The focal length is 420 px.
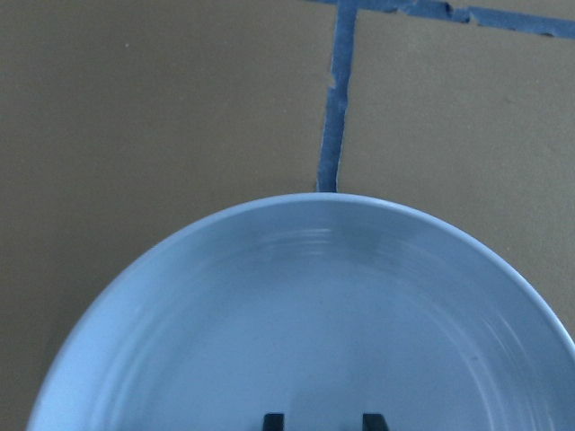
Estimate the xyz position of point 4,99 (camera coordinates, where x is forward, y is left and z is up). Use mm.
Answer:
(186, 128, 52)

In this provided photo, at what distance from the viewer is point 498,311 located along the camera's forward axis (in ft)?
0.56

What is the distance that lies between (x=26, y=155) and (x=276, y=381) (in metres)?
0.14

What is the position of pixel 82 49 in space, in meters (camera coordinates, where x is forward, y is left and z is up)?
(0.191, 0.095, 0.076)

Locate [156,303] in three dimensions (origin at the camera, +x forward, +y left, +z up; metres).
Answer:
(0.163, 0.052, -0.035)

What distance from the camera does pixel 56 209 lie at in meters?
0.18

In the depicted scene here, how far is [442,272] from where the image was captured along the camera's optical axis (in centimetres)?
17.3

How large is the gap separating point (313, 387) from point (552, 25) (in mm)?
202

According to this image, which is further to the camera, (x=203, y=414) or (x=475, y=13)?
(x=475, y=13)

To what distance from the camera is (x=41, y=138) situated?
184 mm

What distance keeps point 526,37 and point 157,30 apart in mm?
175

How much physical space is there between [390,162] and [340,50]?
5.8 cm

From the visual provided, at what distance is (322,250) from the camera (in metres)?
0.17

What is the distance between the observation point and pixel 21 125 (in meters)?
0.18

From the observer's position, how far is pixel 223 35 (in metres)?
0.20

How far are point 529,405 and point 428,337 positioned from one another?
47 mm

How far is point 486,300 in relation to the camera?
0.17 m

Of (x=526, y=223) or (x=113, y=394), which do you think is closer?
(x=113, y=394)

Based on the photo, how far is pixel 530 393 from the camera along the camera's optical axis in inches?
6.56

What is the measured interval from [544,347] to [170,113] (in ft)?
0.61
